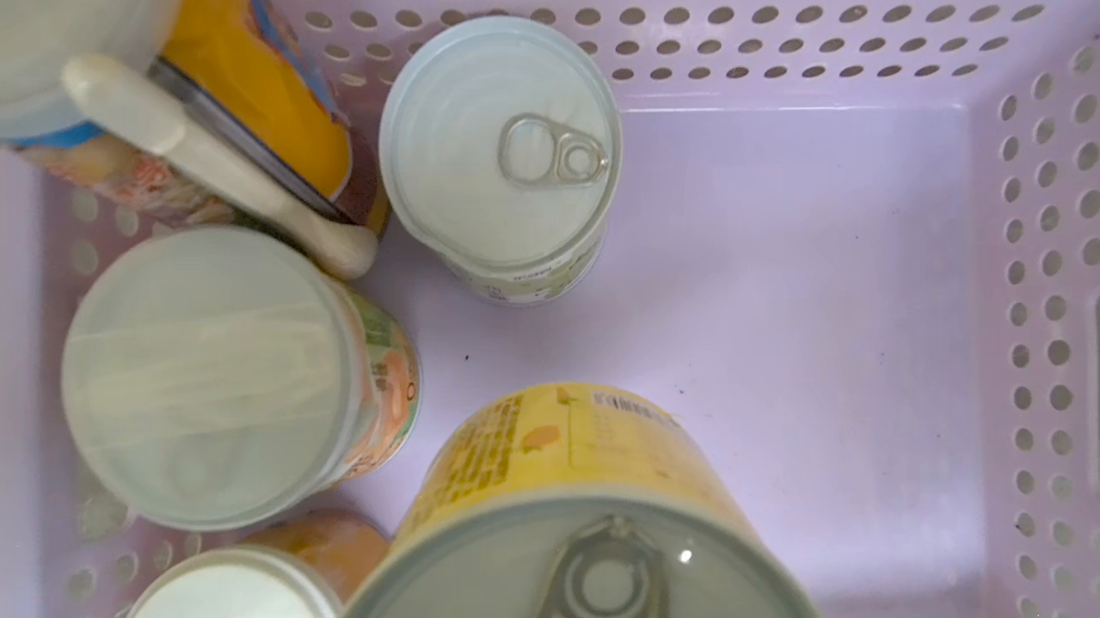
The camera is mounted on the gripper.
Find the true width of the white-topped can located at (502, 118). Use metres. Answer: Approximately 0.078 m.
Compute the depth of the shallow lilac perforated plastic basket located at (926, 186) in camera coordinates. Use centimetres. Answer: Approximately 24.1 cm.
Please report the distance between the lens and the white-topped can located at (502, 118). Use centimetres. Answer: Approximately 17.8 cm.
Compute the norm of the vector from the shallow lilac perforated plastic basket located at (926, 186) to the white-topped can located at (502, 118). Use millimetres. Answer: Approximately 182 mm.
